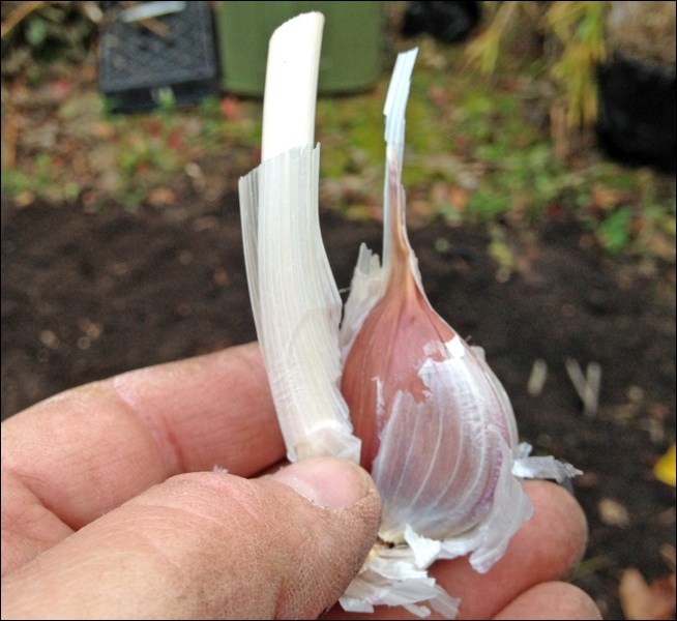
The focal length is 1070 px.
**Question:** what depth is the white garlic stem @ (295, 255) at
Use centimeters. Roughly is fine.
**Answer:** 17 cm

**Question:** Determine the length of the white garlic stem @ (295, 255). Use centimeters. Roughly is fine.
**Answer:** 7 cm

